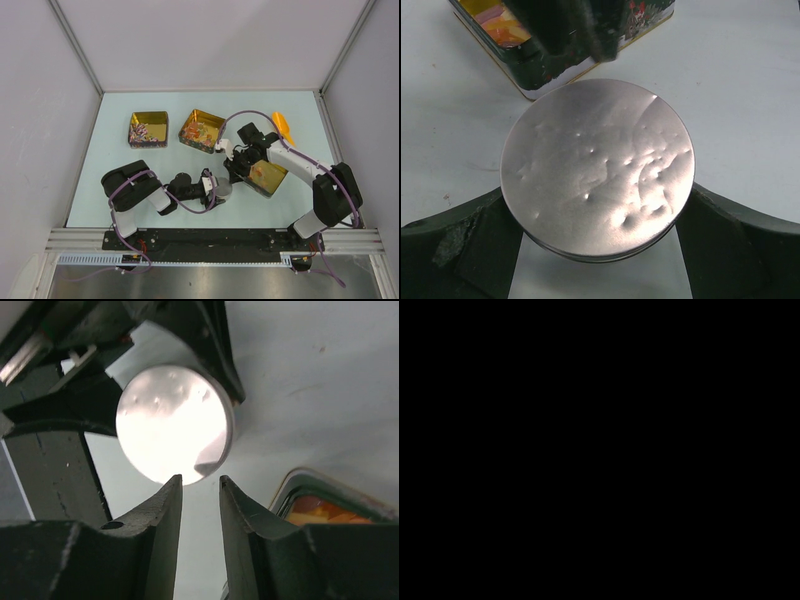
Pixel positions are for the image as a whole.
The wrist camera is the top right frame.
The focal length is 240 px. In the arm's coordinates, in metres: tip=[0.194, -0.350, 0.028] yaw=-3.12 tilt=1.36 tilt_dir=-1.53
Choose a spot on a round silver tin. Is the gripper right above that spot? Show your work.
Round silver tin: pixel (598, 165)
Where the gripper would land: (599, 180)
Gap right in the picture ≈ 0.004 m
Gap up in the picture ≈ -0.013 m (measured in the arm's xy plane; from this camera angle, the point appears above the landing spot)
Picture right, in the arm's axes = (cos(yaw), sin(yaw)) = (cos(-3.12), sin(-3.12)) = (-1.000, -0.022)
Picture up, in the arm's axes = (-sin(yaw), cos(yaw)) = (0.022, -1.000)
Move = gap right · picture right + gap up · picture up = 0.004 · (-1.000, -0.022) + (-0.013) · (0.022, -1.000) = (-0.004, 0.013) m
Goal = tip + move = (0.194, -0.350) + (-0.004, 0.013) = (0.190, -0.337) m
Length of the move = √((-0.004)² + 0.013²) = 0.014 m
Lined up (within 0.02 m)? 0.014 < 0.02, so yes
